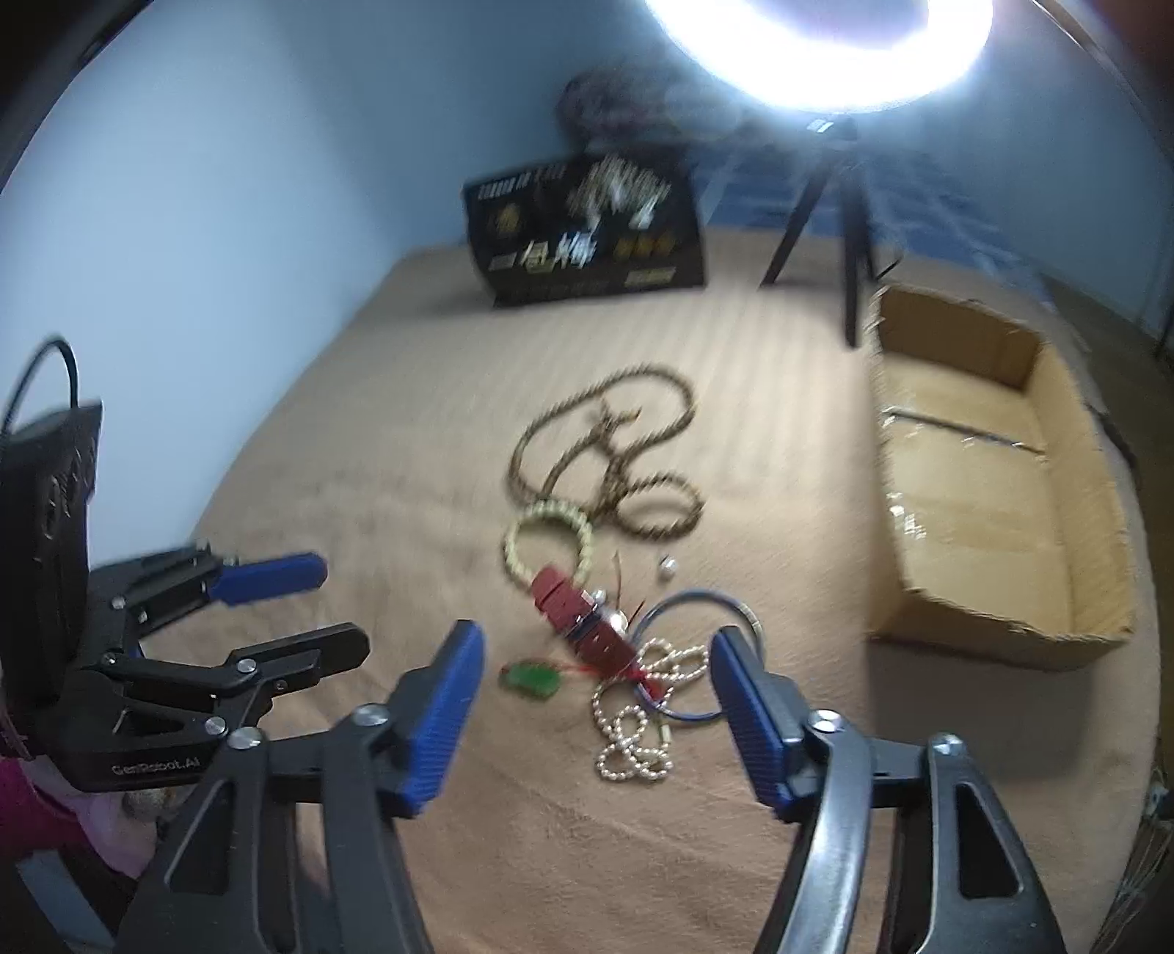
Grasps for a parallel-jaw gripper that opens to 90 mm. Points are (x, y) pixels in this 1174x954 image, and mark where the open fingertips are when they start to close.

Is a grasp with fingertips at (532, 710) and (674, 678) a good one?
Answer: No

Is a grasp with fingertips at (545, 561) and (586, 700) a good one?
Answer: Yes

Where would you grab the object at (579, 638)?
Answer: [[553, 660], [615, 600]]

